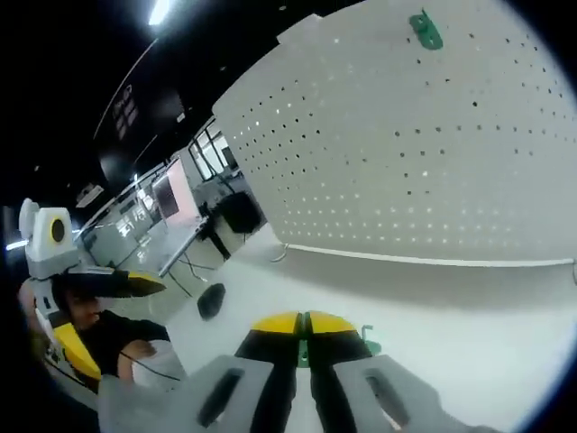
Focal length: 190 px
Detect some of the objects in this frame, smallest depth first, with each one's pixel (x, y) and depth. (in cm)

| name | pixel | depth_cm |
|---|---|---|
| black plastic object | [209, 303] | 36.5 |
| computer monitor | [173, 194] | 61.5 |
| white desk | [164, 244] | 62.4 |
| black plastic object | [240, 212] | 258.0 |

